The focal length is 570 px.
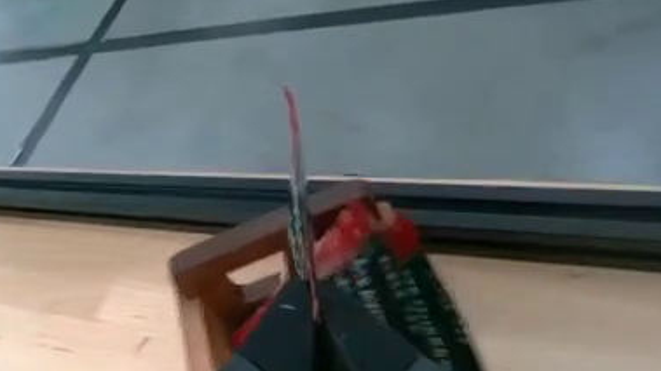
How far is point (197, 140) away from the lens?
5.541 ft

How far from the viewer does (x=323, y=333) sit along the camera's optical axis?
8.6 cm

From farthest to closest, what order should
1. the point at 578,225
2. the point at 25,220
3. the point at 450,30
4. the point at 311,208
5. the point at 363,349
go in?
the point at 450,30, the point at 25,220, the point at 578,225, the point at 311,208, the point at 363,349

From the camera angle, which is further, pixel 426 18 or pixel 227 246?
pixel 426 18

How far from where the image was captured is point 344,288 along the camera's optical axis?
151 mm

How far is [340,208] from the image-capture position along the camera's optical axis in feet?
0.559

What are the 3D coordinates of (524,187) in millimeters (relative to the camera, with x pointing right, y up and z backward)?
(69, -1, -216)

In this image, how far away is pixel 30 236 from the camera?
298 mm

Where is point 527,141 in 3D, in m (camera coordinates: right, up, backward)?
(0.438, 0.095, -1.354)

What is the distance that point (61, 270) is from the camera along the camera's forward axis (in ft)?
0.905

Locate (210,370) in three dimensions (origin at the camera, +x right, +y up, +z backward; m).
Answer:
(-0.037, -0.056, -0.166)

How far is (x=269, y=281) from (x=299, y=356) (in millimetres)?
118

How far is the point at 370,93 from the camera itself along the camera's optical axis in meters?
1.603

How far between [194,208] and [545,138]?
1.220 metres

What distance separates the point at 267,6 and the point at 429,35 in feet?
2.118

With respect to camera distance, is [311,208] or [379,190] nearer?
[311,208]

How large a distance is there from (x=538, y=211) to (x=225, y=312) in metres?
0.115

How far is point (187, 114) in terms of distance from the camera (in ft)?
5.849

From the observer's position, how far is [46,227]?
29.9 cm

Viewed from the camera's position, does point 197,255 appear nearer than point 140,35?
Yes

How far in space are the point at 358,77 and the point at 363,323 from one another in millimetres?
1606

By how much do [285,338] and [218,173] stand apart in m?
0.197

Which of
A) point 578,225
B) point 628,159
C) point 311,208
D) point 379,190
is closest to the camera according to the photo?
point 311,208
